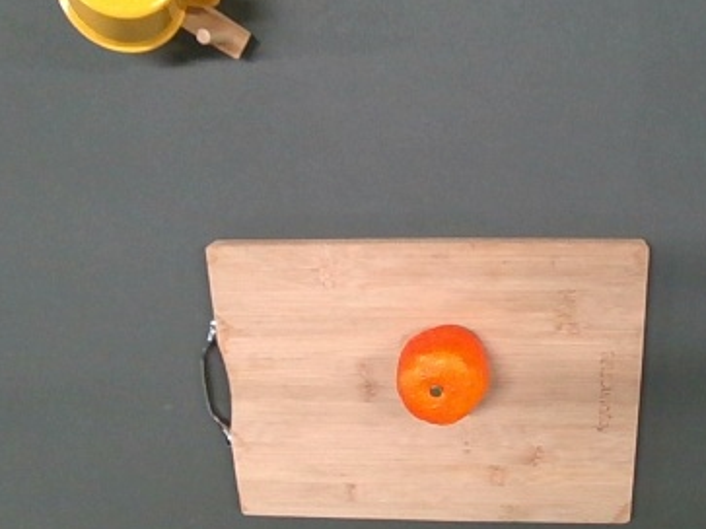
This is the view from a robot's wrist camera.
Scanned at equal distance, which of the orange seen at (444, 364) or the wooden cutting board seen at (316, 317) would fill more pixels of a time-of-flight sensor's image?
the wooden cutting board

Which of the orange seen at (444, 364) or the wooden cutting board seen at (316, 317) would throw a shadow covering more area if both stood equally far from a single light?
the wooden cutting board

